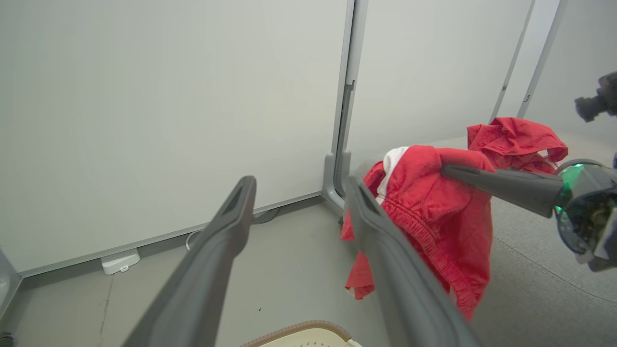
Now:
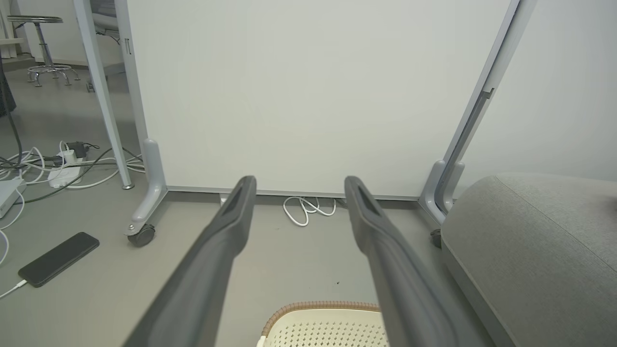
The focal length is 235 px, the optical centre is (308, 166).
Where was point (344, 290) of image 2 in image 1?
[267, 313]
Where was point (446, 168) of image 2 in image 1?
[336, 158]
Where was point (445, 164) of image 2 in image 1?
[335, 155]
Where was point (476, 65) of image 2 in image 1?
[333, 61]
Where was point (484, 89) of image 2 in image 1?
[347, 82]
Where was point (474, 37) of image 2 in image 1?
[323, 37]
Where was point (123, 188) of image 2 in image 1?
out of view
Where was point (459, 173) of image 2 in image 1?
[348, 160]
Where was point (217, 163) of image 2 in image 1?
[78, 225]
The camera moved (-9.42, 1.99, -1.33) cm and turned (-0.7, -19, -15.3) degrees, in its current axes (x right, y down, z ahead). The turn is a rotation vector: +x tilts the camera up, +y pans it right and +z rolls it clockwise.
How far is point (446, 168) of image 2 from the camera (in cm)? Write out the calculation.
Same point in image 1: (336, 158)
Lens distortion: small
Corrected for the turn = (336, 158) rotated by (0.7, 19, 15.3) degrees = (422, 174)
Shift in x = 422 - 446 = -24 px
Pixels from centre = 422 - 308 = 114 px
Depth = (focal length · move right - pixels from centre · move ahead) / shift = (235 · (-9.42) - 114 · (-1.33)) / (-24) = (-2213.7 - (-151.62)) / (-24) = -2062.08 / (-24) = 85.9 cm
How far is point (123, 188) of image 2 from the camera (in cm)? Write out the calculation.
Same point in image 1: out of view, so can't triangulate
Depth by eye ≈ 83.2 cm
